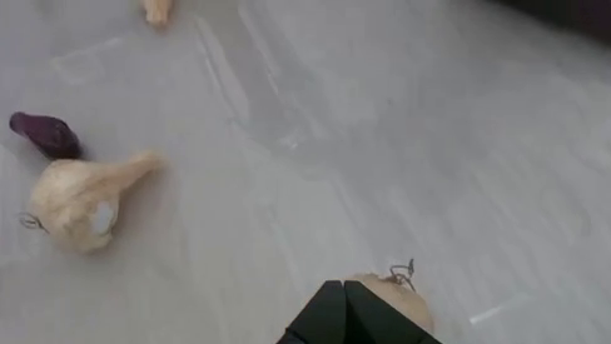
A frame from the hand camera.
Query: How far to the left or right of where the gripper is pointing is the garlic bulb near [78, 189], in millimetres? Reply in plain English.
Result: Lining my fingers up with the garlic bulb near [78, 189] takes a sideways move of 118 mm to the left.
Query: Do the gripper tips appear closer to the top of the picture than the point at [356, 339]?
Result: Yes.
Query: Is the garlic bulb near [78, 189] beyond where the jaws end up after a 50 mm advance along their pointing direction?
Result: yes
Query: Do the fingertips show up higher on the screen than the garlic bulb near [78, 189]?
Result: No.
